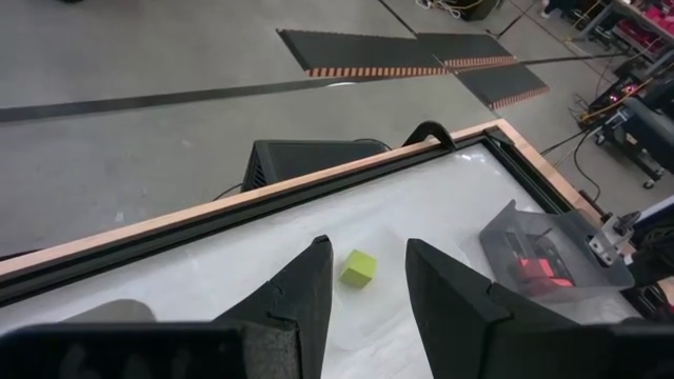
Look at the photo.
Please work out how wide the yellow-green brick at pixel (356, 275) is.
[1] 1.4 inches
[2] 0.8 inches
1
Let me know the depth of the yellow-green brick at pixel (356, 275).
[1] 52.8 inches
[2] 15.5 inches
[3] 97.6 inches
[4] 28.6 inches
2
